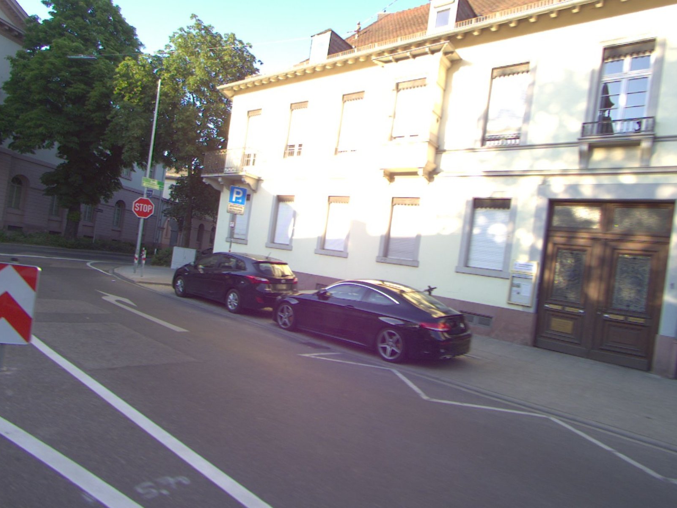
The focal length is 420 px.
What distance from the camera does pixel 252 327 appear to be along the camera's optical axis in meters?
9.06

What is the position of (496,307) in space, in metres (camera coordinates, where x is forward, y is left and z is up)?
(11.10, -4.19, -1.38)

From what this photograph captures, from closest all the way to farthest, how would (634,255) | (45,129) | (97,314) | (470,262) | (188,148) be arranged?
1. (97,314)
2. (634,255)
3. (470,262)
4. (188,148)
5. (45,129)

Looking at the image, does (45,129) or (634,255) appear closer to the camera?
(634,255)

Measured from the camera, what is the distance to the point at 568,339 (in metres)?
10.2

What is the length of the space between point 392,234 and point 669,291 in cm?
717

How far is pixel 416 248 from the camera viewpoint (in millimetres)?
12759

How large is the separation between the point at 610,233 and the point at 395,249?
5.78 meters

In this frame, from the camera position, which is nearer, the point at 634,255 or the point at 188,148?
the point at 634,255

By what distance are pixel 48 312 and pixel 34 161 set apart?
30260mm

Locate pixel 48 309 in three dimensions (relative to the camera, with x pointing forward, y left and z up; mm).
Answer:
(7475, 5228, -966)

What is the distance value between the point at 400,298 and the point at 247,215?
38.7 ft

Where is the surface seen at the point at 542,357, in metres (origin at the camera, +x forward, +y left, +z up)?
(9.47, -4.63, -2.28)

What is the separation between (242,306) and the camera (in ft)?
34.5

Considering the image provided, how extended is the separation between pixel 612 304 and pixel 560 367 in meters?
2.35

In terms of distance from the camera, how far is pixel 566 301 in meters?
10.3

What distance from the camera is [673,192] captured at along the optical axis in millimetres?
9121

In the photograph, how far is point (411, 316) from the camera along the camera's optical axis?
7.61m

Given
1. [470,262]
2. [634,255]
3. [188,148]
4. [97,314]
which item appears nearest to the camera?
[97,314]

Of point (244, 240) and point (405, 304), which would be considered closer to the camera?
point (405, 304)

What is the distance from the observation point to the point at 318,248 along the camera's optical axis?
1516 cm

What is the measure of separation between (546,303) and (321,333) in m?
5.97

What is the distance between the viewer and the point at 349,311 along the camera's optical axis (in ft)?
27.0
